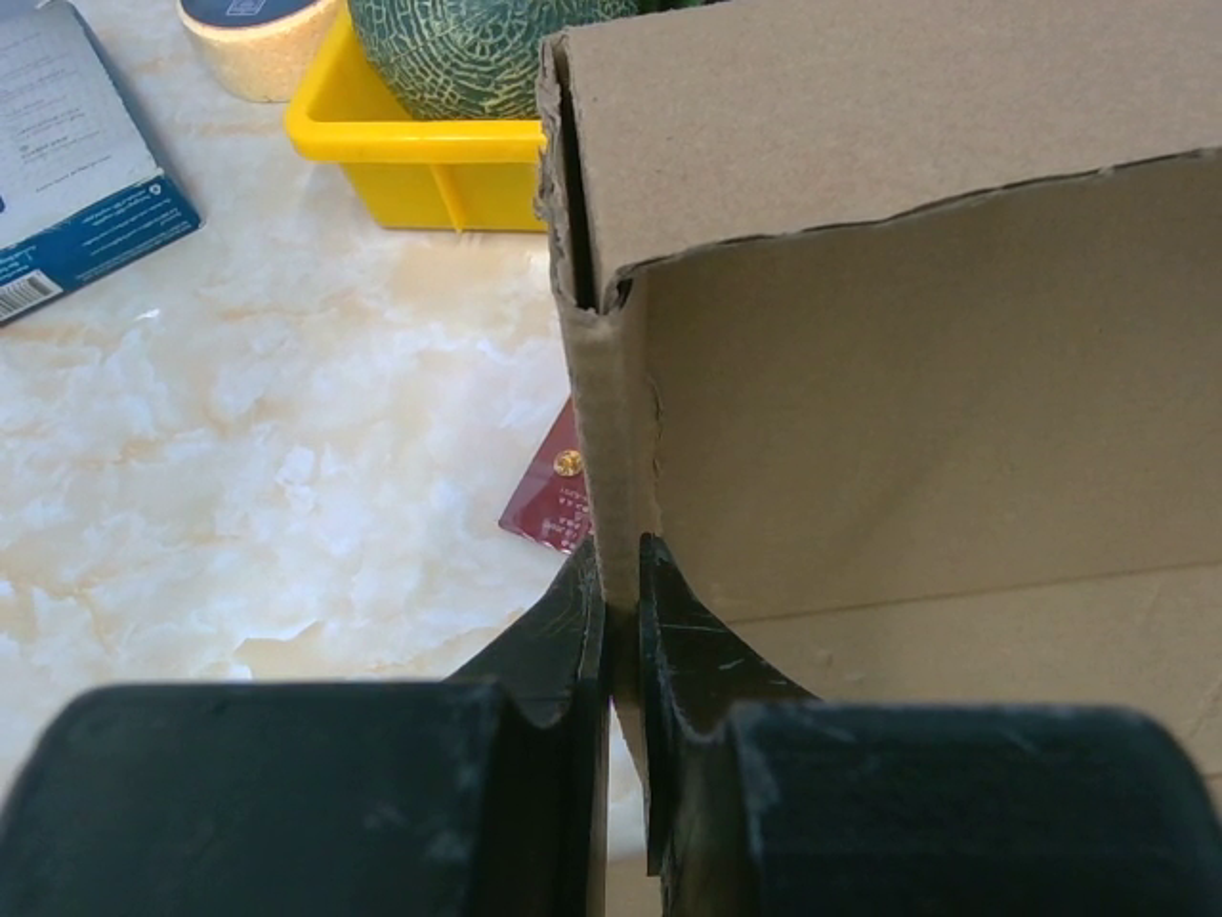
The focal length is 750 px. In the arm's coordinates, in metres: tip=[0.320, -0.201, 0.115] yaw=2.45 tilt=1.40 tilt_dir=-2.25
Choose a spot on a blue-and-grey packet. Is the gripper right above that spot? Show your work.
Blue-and-grey packet: at (77, 172)
Going straight down, the gripper lands at: (625, 555)
Gap right in the image ≈ -0.257 m
Gap up in the image ≈ 0.223 m
Image right, in the arm's axes = (cos(yaw), sin(yaw)) = (cos(2.45), sin(2.45)) = (-0.770, 0.638)
Image up, in the arm's axes = (-sin(yaw), cos(yaw)) = (-0.638, -0.770)
Move = gap right * image right + gap up * image up = -0.257 * (-0.770, 0.638) + 0.223 * (-0.638, -0.770) = (0.056, -0.336) m
Goal = tip + move = (0.320, -0.201) + (0.056, -0.336) = (0.376, -0.537) m
Distance to move = sqrt(0.056^2 + (-0.336)^2) = 0.341 m
Lined up (within 0.02 m)? 0.341 >= 0.02, so no
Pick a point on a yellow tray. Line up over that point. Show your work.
Yellow tray: at (411, 163)
Going straight down, the gripper lands at: (625, 555)
Gap right in the image ≈ -0.091 m
Gap up in the image ≈ 0.192 m
Image right, in the arm's axes = (cos(yaw), sin(yaw)) = (cos(2.45), sin(2.45)) = (-0.770, 0.638)
Image up, in the arm's axes = (-sin(yaw), cos(yaw)) = (-0.638, -0.770)
Move = gap right * image right + gap up * image up = -0.091 * (-0.770, 0.638) + 0.192 * (-0.638, -0.770) = (-0.052, -0.206) m
Goal = tip + move = (0.320, -0.201) + (-0.052, -0.206) = (0.268, -0.407) m
Distance to move = sqrt((-0.052)^2 + (-0.206)^2) = 0.212 m
Lined up before the move (within 0.02 m)? 0.212 >= 0.02, so no
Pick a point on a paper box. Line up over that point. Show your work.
Paper box: at (917, 383)
Going straight down, the gripper lands at: (625, 555)
Gap right in the image ≈ 0.067 m
Gap up in the image ≈ 0.045 m
Image right, in the arm's axes = (cos(yaw), sin(yaw)) = (cos(2.45), sin(2.45)) = (-0.770, 0.638)
Image up, in the arm's axes = (-sin(yaw), cos(yaw)) = (-0.638, -0.770)
Move = gap right * image right + gap up * image up = 0.067 * (-0.770, 0.638) + 0.045 * (-0.638, -0.770) = (-0.080, 0.008) m
Goal = tip + move = (0.320, -0.201) + (-0.080, 0.008) = (0.240, -0.193) m
Distance to move = sqrt((-0.080)^2 + 0.008^2) = 0.080 m
Lined up before the move (within 0.02 m)? 0.080 >= 0.02, so no
